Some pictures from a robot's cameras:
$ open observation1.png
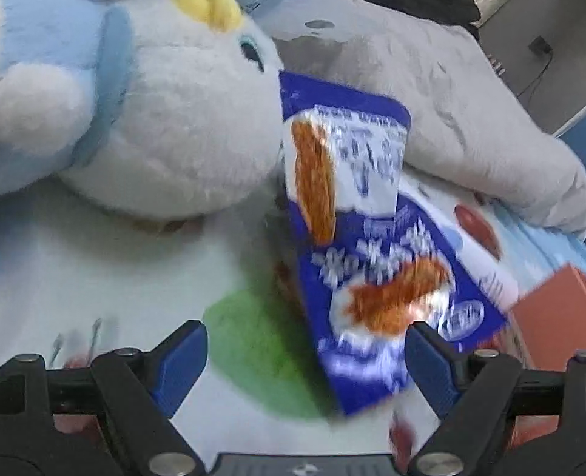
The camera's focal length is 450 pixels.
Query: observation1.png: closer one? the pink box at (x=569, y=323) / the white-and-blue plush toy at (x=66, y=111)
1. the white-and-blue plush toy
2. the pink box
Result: 1
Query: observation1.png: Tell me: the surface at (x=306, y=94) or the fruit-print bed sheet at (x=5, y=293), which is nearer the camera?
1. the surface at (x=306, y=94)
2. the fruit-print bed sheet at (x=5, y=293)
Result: 2
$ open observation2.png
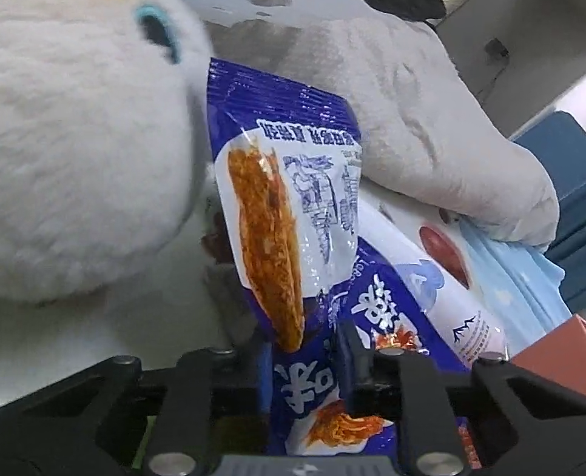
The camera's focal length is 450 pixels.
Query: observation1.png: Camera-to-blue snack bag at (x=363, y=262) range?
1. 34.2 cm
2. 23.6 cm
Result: 2
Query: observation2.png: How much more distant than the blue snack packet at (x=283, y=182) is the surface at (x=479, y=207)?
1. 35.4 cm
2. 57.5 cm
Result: 1
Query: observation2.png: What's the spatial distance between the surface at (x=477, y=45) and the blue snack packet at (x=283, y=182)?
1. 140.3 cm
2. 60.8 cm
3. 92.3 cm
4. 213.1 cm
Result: 4
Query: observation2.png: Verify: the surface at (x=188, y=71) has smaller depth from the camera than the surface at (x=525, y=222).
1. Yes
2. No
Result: 1
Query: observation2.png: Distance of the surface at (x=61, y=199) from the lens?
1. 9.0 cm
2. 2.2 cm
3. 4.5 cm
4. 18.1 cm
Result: 1
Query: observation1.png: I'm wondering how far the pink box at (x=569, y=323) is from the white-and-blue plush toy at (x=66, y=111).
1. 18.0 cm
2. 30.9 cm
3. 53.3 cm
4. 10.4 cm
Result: 2
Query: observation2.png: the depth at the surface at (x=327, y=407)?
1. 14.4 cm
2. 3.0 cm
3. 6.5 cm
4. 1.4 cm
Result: 1
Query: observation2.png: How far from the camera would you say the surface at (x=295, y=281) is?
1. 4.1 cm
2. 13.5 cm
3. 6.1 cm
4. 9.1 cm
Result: 2
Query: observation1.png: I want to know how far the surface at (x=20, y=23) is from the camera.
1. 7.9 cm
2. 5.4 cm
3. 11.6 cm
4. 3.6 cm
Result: 3
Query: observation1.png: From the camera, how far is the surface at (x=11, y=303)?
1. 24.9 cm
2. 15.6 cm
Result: 2
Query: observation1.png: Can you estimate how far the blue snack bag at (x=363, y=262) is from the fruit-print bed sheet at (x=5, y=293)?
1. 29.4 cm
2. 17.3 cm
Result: 2
